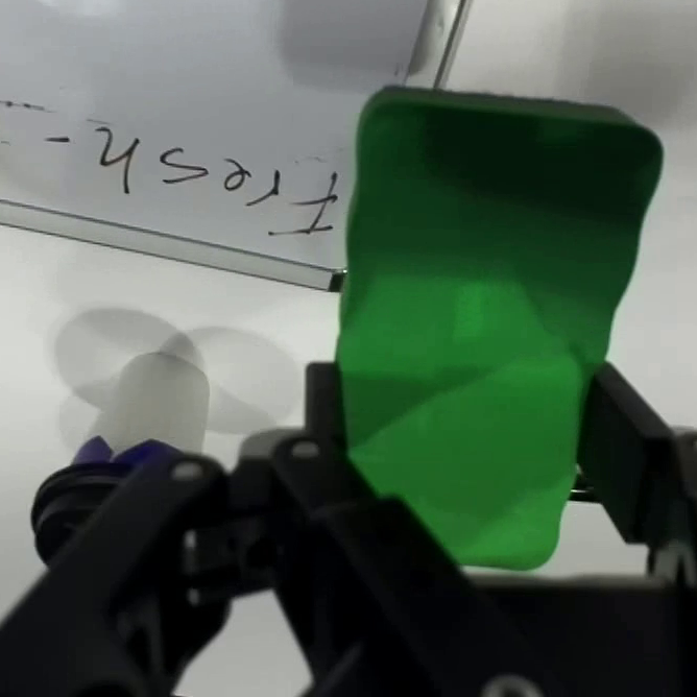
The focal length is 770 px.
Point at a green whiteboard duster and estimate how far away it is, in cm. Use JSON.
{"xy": [506, 184], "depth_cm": 14.0}
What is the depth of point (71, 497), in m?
0.33
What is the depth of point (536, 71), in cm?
29.8
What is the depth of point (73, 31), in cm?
29.6
